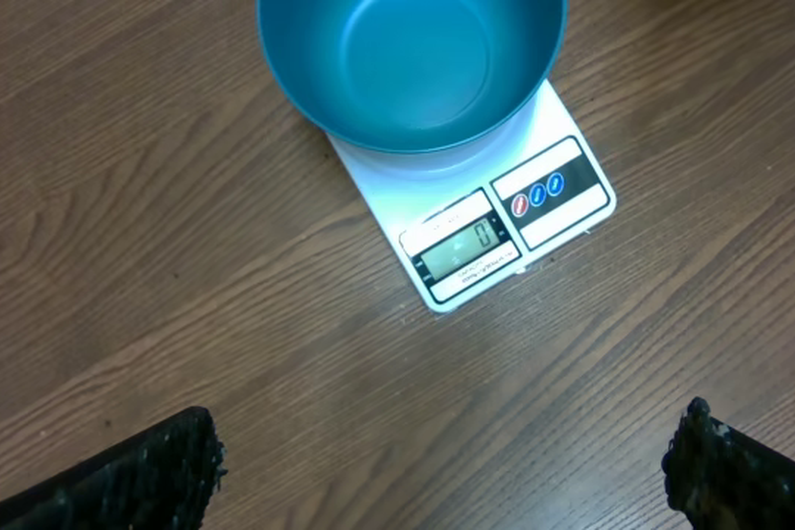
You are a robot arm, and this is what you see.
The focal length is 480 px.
Q: Looking at this wrist-camera photo, should the end effector go up or down to be pointed right at the blue bowl located at <408, 72>?
A: up
Q: How far are the fingers' ends from the white scale located at <479, 205>? (Unit: inches) Leave out the unit.
A: 9.7
Q: fingers to the display located at <476, 240> how far
(Unit: inches) Leave out the unit.
A: 9.5
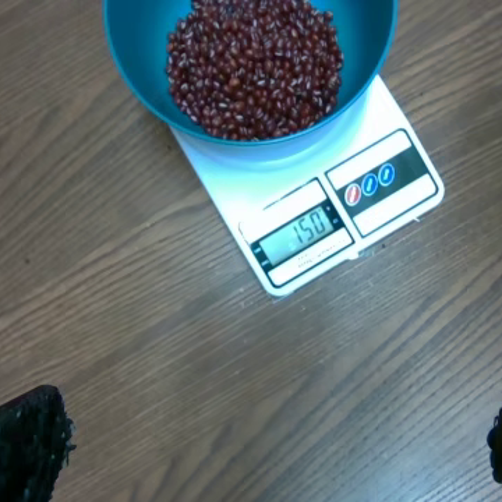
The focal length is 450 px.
Q: Looking at this wrist-camera photo, should the end effector go up or down to be pointed right at the blue bowl located at <141, 20>?
A: up
Q: How far are the fingers' ends from the display located at <311, 227>? (Unit: inches) Leave out the unit.
A: 9.6
Q: fingers to the scale located at <314, 194> how far
(Unit: inches) Leave out the unit.
A: 9.8
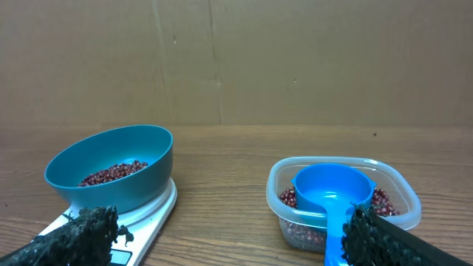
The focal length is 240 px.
Q: Looking at this wrist-camera photo, should the end effector go up or down to be pointed right at the white scale located at <143, 220>?
A: down
Q: How far are the fingers' ends from the small blue scoop located at <332, 187>? (Unit: inches) Leave out the unit.
A: 10.5
Q: fingers to the blue bowl located at <140, 142> how far
(Unit: inches) Leave out the unit.
A: 14.1
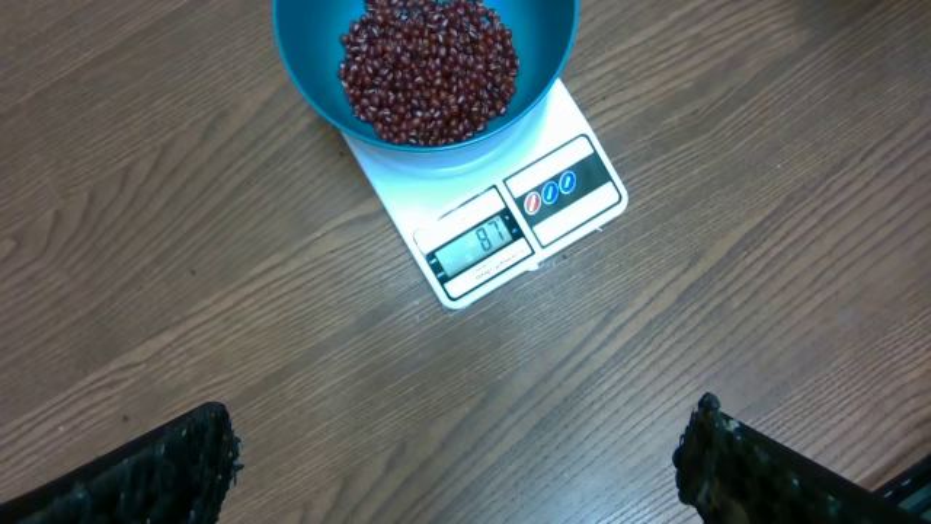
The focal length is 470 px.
Q: Looking at this wrist-camera photo, should the end effector go up or down to be pointed right at the blue bowl located at <312, 21>?
A: up
Q: How far are the fingers' ends from the display located at <486, 237>? (Unit: inches) Leave out the unit.
A: 9.5
Q: fingers to the white scale located at <496, 201> how far
(Unit: inches) Leave out the unit.
A: 9.8
